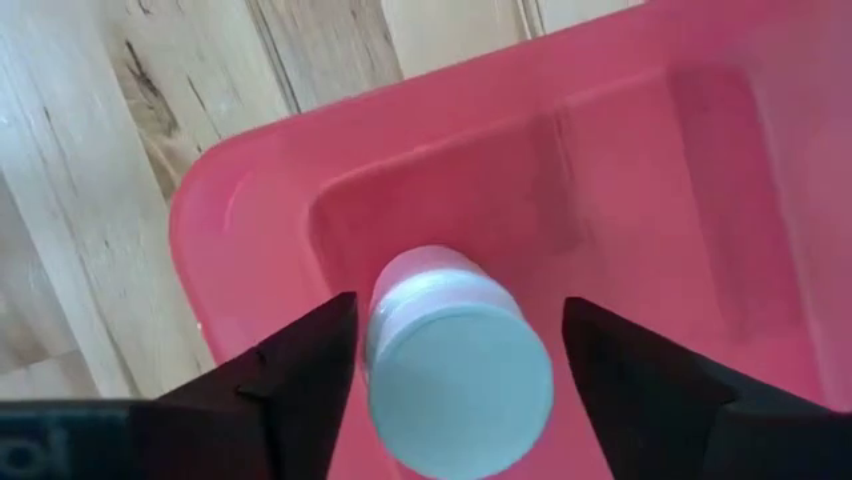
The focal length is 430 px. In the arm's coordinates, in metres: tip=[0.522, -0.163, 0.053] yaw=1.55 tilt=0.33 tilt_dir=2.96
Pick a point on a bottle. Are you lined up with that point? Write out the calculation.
Bottle: at (458, 367)
Spot straight below the gripper: (469, 319)
Error right in the picture ~ -0.006 m
Error up in the picture ~ -0.003 m
Picture right, in the arm's axes = (cos(yaw), sin(yaw)) = (cos(1.55), sin(1.55)) = (0.021, 1.000)
Picture up, in the arm's axes = (-sin(yaw), cos(yaw)) = (-1.000, 0.021)
Move = error right * picture right + error up * picture up = -0.006 * (0.021, 1.000) + (-0.003) * (-1.000, 0.021) = (0.003, -0.006) m
Goal = tip + move = (0.522, -0.163) + (0.003, -0.006) = (0.525, -0.169) m
Length of the move = sqrt(0.003**2 + (-0.006)**2) = 0.007 m
Lined up (within 0.02 m)? 0.007 < 0.02, so yes
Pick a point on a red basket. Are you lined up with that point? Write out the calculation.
Red basket: at (639, 159)
Spot straight below the gripper: (469, 319)
Error right in the picture ~ 0.068 m
Error up in the picture ~ 0.048 m
Picture right, in the arm's axes = (cos(yaw), sin(yaw)) = (cos(1.55), sin(1.55)) = (0.021, 1.000)
Picture up, in the arm's axes = (-sin(yaw), cos(yaw)) = (-1.000, 0.021)
Move = error right * picture right + error up * picture up = 0.068 * (0.021, 1.000) + 0.048 * (-1.000, 0.021) = (-0.047, 0.069) m
Goal = tip + move = (0.522, -0.163) + (-0.047, 0.069) = (0.475, -0.094) m
Length of the move = sqrt((-0.047)**2 + 0.069**2) = 0.083 m
Lined up (within 0.02 m)? 0.083 >= 0.02, so no
